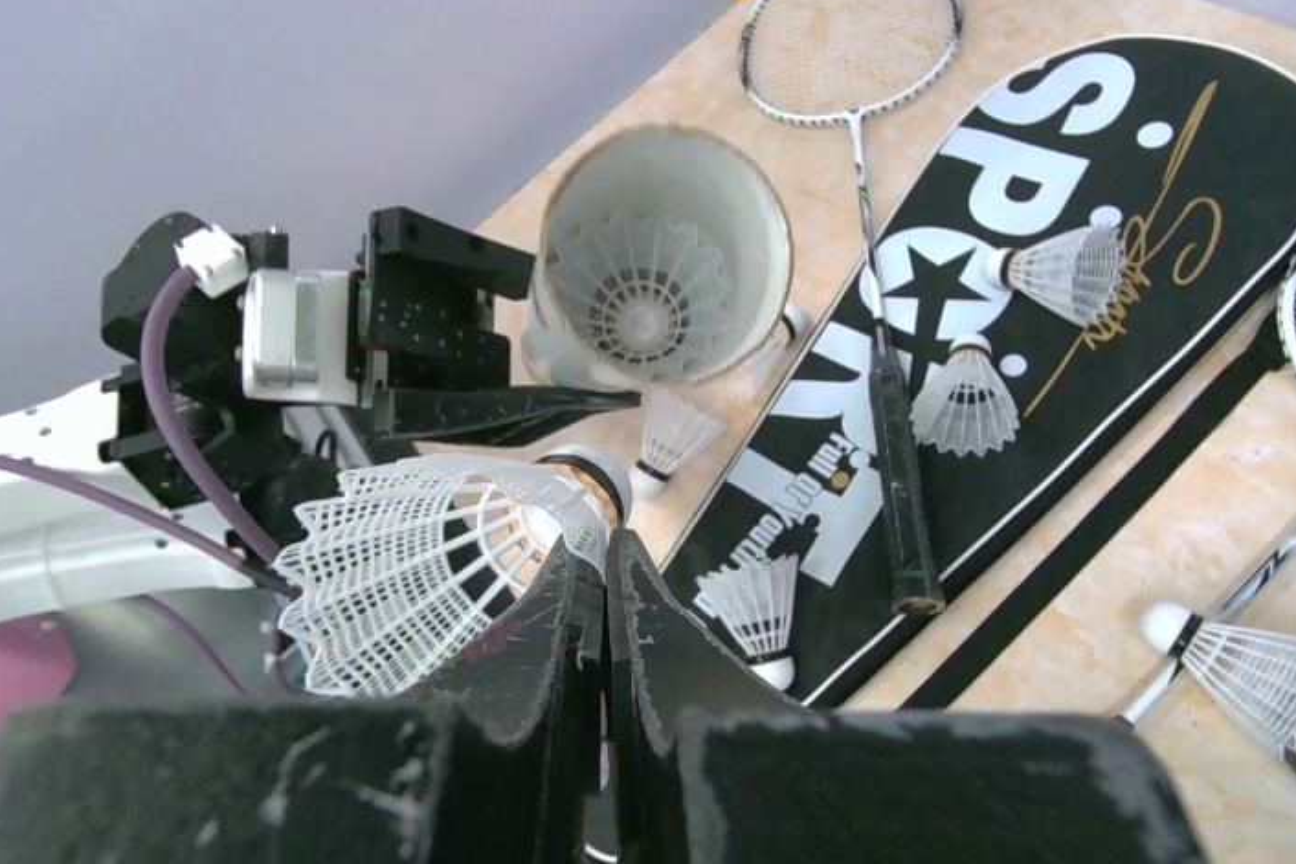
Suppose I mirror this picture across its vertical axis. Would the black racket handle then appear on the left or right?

left

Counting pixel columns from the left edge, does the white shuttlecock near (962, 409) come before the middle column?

no

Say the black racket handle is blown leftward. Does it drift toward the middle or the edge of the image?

the middle

